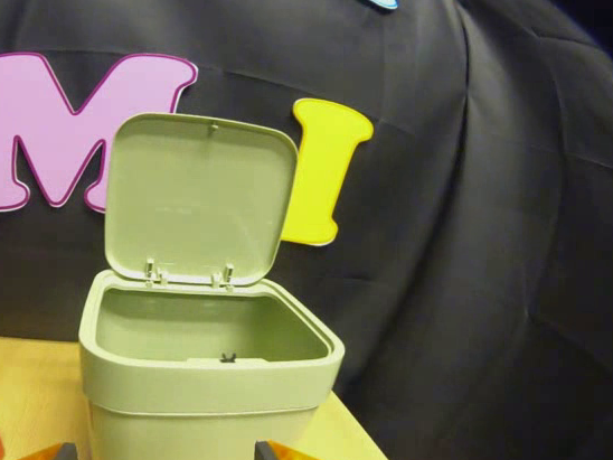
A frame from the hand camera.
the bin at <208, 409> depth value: 8.0in
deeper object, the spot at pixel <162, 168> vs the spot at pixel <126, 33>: The spot at pixel <126, 33>
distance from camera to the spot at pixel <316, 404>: 9.7in
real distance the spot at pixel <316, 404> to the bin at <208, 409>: 3.4in
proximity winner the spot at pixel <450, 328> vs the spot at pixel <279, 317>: The spot at pixel <279, 317>
